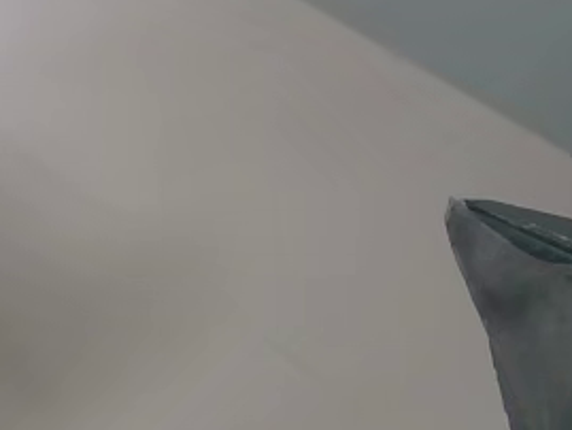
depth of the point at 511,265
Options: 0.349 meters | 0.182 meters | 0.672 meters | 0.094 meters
0.094 meters
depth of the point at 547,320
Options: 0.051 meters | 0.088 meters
0.088 meters
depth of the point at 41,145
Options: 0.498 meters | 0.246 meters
0.498 meters
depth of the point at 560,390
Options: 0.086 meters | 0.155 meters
0.086 meters
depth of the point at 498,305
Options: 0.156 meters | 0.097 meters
0.097 meters
